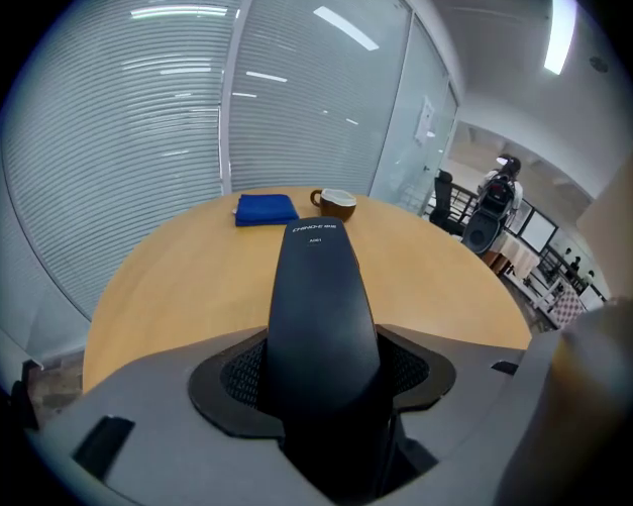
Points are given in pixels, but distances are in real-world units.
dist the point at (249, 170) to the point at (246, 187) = 3.2 inches
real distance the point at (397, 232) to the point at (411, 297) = 9.6 inches
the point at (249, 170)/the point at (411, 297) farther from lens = the point at (249, 170)
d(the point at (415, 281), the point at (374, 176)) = 44.4 inches
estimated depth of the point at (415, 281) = 10.0 inches
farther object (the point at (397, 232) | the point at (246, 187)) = the point at (246, 187)
